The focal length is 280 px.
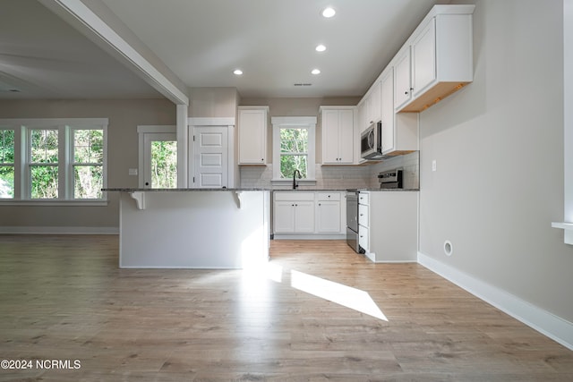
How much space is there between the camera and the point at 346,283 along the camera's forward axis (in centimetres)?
252

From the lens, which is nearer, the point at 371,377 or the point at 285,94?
the point at 371,377

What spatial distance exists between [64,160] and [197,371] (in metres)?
6.05

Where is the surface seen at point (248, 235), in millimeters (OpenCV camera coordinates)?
(-413, 486, 3072)

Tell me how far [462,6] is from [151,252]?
371 cm

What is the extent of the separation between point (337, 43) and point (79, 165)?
5.44m

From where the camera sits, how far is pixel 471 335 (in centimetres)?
160

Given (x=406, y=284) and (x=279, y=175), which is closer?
(x=406, y=284)

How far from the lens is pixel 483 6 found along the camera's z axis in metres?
2.21

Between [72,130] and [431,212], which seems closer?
[431,212]

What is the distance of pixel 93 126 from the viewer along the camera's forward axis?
567 centimetres

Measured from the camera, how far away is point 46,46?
3.65 meters

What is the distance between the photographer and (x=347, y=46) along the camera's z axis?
357 centimetres

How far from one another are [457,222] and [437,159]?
2.30 ft

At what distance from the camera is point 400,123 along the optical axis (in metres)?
3.35

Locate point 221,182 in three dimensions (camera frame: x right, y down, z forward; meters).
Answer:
(-1.13, -0.16, 4.95)

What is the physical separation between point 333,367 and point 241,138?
14.3 ft

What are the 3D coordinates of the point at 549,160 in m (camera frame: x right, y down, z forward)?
(1.49, -0.17, 1.60)

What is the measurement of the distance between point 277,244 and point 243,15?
121 inches

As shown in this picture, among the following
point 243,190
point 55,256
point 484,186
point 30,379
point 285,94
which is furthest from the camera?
point 285,94

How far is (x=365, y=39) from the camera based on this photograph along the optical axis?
11.1ft

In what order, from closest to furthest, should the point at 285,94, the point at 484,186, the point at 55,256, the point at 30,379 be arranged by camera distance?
the point at 30,379, the point at 484,186, the point at 55,256, the point at 285,94

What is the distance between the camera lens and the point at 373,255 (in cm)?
331
